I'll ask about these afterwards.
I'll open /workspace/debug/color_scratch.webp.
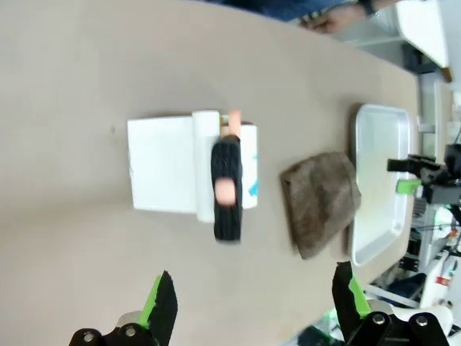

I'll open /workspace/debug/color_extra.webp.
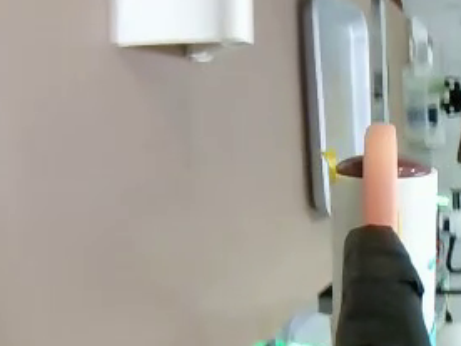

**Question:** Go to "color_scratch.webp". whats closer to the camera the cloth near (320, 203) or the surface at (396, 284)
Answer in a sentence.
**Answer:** Of the cloth near (320, 203) and the surface at (396, 284), the one in front from the camera's view is the cloth near (320, 203).

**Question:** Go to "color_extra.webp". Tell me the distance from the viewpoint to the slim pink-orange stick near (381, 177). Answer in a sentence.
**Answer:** The depth of the slim pink-orange stick near (381, 177) is 18.6 centimeters.

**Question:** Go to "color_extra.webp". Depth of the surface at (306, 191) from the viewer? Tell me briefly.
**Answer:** The surface at (306, 191) is at a depth of 87.4 centimeters.

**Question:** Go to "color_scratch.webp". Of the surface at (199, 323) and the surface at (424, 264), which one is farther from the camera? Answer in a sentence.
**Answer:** Seen from the camera, of the surface at (424, 264) and the surface at (199, 323) the further one is the surface at (424, 264).

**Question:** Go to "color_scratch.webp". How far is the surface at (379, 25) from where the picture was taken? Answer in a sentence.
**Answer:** From the lens, the surface at (379, 25) is about 216.6 centimeters away.

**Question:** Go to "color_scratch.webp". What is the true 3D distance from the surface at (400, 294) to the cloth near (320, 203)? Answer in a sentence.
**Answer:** The surface at (400, 294) and the cloth near (320, 203) are 197.8 centimeters apart.

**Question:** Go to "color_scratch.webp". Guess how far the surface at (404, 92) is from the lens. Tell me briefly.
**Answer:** The scene depth at the surface at (404, 92) is 71.1 centimeters.

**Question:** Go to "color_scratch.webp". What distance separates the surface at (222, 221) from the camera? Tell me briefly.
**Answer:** The surface at (222, 221) sits 22.0 centimeters from the camera.

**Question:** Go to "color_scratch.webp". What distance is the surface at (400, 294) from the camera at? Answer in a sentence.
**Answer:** The surface at (400, 294) lies at roughly 184.2 centimeters from the camera.

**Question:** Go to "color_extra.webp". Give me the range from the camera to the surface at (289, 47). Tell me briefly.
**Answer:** The surface at (289, 47) is at a depth of 82.7 centimeters.

